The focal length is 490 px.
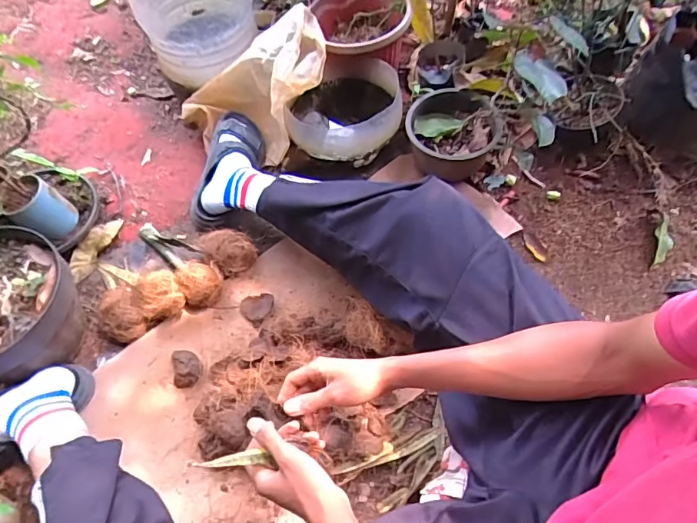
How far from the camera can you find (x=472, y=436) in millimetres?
584

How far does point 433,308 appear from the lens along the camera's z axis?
66.2 centimetres

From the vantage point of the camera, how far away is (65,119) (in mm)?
1082

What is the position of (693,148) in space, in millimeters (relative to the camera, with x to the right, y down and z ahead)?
(673, -220, 949)

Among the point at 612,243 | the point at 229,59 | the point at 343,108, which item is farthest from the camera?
the point at 343,108

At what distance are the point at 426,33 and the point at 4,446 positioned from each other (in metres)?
1.215

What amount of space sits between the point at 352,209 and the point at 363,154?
258 millimetres

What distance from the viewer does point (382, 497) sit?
75.0cm

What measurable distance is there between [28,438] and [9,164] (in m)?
0.628

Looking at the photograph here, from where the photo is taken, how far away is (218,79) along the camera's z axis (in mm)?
1011

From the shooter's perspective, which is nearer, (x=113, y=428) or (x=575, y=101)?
(x=113, y=428)

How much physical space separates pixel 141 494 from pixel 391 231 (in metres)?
0.467

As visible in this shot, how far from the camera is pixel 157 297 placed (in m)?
0.810

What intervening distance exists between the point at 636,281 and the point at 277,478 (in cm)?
71.4

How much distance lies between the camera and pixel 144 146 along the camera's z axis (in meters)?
1.063

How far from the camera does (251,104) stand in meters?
1.072

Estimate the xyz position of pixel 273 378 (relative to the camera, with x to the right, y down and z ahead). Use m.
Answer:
(-0.121, 0.187, 0.781)

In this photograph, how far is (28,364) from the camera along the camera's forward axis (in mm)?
728

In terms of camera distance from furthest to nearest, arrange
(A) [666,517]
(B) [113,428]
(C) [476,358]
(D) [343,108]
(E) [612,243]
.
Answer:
(D) [343,108] > (E) [612,243] > (B) [113,428] > (C) [476,358] > (A) [666,517]

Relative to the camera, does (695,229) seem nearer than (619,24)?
Yes

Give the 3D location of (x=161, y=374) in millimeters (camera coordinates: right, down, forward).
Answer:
(-308, 186, 802)

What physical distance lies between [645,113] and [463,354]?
717mm
